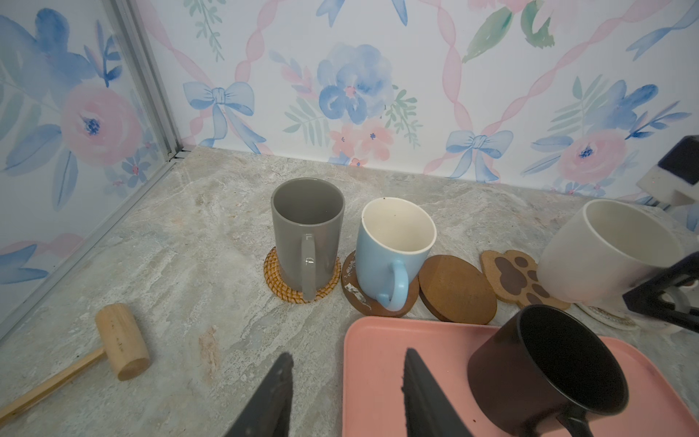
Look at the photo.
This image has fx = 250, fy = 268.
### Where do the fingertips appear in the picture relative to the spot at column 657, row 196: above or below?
In the picture, the fingertips are below the spot at column 657, row 196.

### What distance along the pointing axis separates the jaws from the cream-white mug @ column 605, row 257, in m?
Still 0.135 meters.

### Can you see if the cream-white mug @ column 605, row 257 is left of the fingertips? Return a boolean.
false

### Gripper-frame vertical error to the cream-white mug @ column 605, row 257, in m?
It's 0.046 meters down in the gripper's frame.

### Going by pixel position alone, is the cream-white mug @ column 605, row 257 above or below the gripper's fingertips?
The cream-white mug @ column 605, row 257 appears above the gripper's fingertips in the image.

